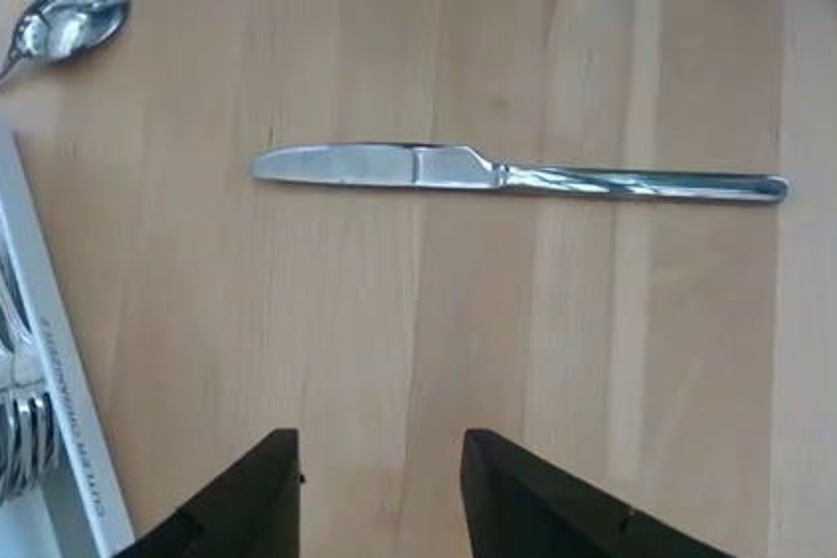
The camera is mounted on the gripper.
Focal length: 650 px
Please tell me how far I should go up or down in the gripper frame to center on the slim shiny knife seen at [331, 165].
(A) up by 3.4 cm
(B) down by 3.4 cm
A

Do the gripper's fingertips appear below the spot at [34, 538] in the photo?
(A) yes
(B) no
B

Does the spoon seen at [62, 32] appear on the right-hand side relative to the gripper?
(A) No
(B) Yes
A

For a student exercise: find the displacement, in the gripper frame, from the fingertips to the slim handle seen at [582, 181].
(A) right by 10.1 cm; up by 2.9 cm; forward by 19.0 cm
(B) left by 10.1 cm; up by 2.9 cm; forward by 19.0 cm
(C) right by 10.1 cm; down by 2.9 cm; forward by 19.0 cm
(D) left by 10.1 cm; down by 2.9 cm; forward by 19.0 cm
A

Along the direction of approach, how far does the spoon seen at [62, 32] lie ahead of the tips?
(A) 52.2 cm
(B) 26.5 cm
B

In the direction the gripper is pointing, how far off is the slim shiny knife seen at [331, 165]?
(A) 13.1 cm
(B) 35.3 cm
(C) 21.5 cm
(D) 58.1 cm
C

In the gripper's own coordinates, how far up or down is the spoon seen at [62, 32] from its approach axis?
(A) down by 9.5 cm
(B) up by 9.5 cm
B

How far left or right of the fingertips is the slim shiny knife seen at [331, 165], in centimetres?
left by 0.8 cm

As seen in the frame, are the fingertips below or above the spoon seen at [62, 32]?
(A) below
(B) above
A

